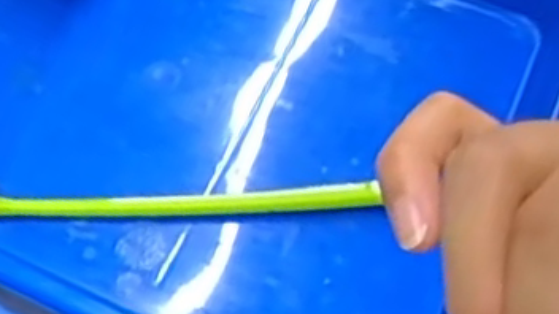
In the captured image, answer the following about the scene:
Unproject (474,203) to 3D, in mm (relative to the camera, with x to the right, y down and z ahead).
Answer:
(33, 8, 167)

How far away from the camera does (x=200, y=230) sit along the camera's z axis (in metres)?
0.383

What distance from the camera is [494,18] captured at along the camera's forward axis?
45.0 cm

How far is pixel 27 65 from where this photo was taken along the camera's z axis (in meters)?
0.413

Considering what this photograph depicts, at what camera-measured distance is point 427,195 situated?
0.181m

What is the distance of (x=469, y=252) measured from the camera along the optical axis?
16.7 cm

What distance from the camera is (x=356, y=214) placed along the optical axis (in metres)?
0.393

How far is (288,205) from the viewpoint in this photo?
1.271ft

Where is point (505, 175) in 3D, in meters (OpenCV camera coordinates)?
(0.039, 0.003, 0.169)

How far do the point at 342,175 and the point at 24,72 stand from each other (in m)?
0.146

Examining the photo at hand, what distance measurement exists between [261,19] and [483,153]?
0.285 metres

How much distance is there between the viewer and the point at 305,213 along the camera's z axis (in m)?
0.390

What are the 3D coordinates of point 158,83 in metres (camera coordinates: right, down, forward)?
(-0.054, -0.033, 0.417)

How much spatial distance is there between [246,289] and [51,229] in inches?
3.20

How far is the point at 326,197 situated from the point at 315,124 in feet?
0.131

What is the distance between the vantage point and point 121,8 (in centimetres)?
43.4

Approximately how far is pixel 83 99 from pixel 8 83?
0.034 m

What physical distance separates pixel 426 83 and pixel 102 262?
0.550 ft
